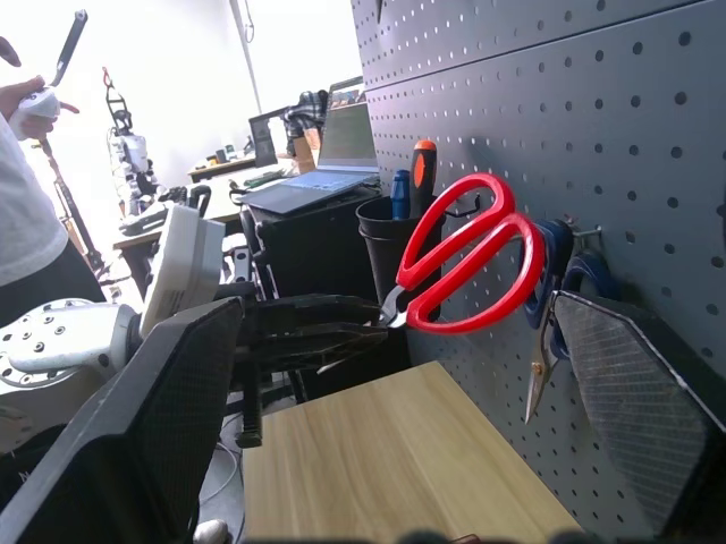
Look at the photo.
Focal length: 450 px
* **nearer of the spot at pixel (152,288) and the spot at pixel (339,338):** The spot at pixel (152,288).
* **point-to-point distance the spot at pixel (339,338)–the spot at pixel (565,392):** 19.9 centimetres.
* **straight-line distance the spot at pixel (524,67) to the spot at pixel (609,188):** 10.0 centimetres.
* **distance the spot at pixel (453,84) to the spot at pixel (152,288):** 30.8 centimetres.
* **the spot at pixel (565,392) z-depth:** 33.9 centimetres.
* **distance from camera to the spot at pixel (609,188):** 24.9 centimetres.
